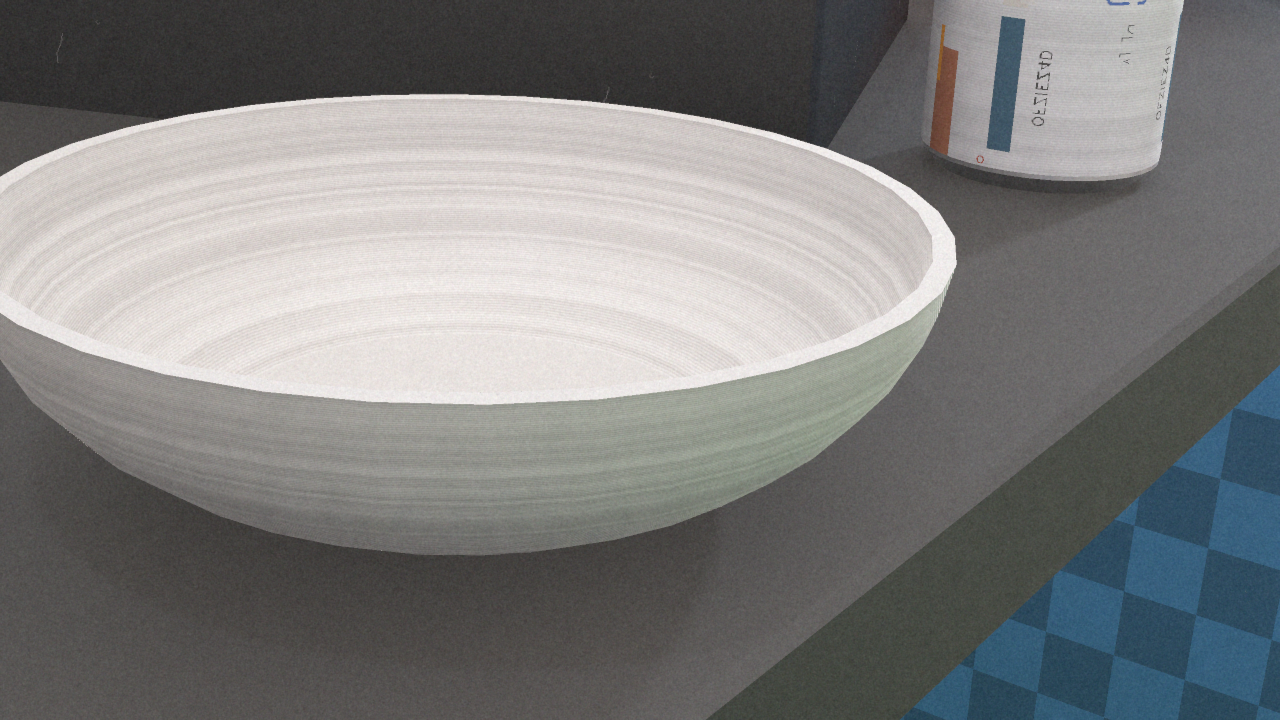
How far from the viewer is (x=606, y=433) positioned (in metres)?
0.187

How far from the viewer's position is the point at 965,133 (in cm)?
38.8

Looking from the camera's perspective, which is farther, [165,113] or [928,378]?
[165,113]

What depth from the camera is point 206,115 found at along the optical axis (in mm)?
282

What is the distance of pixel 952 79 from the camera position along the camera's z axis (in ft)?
1.275

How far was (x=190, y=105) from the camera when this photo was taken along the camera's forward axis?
1.354ft

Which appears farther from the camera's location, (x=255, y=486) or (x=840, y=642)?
(x=840, y=642)

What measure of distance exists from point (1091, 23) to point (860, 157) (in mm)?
62

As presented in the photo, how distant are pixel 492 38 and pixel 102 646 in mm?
214

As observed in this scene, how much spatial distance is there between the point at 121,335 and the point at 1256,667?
0.986 m

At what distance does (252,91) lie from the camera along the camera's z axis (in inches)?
16.04

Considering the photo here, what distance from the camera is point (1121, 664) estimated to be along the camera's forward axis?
1.163 m

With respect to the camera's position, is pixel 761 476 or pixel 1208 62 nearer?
pixel 761 476

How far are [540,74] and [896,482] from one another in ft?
0.556

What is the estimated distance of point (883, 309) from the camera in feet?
0.817

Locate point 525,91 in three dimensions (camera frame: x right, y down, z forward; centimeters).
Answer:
(-2.5, -5.8, 39.1)

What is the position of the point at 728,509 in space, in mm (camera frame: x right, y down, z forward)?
(12, 20, 241)
